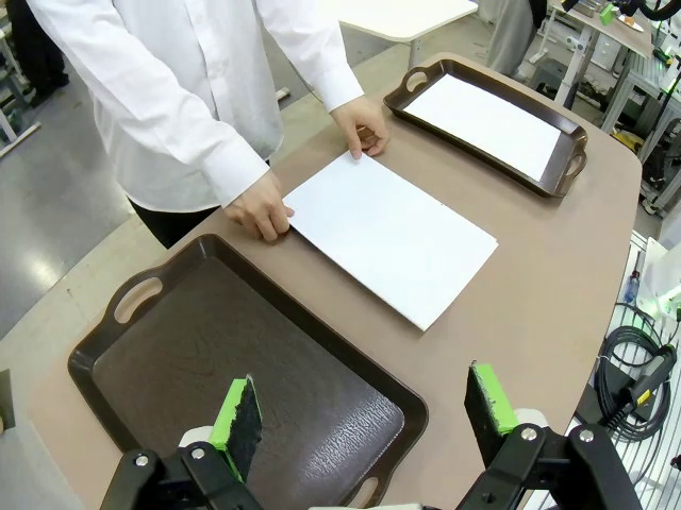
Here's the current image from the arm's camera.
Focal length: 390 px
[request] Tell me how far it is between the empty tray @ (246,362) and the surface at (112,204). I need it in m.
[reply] Around 1.590 meters.
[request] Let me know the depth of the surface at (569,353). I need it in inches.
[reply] The camera is 18.5 inches from the surface at (569,353).
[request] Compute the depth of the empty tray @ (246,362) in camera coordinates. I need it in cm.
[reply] The depth is 44.8 centimeters.
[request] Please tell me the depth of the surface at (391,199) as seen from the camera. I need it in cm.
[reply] About 60.1 centimeters.
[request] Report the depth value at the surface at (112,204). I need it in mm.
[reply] Somewhere near 1626 millimeters.
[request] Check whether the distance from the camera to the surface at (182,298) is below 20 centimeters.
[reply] no
